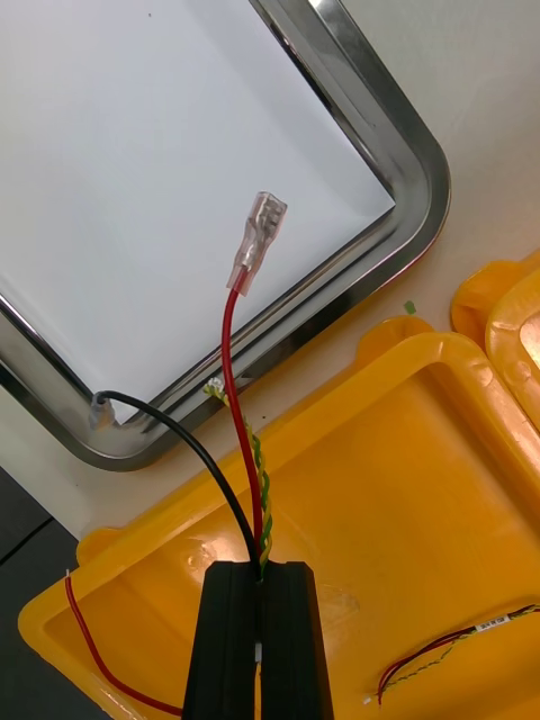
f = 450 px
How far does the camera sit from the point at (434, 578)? ~0.310 meters
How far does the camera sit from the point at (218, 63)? ~0.222 meters
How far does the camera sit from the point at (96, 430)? ~0.271 meters
